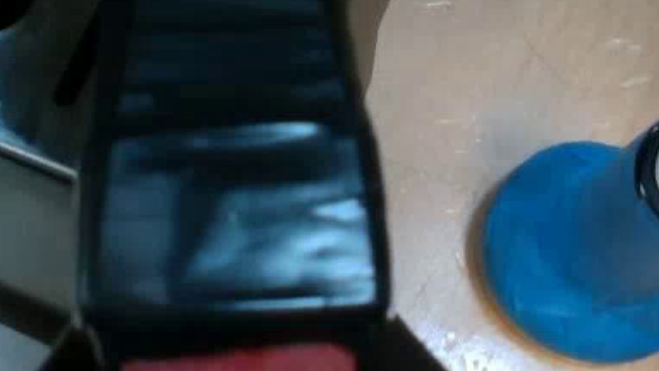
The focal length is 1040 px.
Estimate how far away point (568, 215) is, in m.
0.222
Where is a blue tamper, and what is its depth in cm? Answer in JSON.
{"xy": [604, 236], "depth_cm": 20.3}
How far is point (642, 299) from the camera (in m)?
0.220
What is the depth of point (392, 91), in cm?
26.2
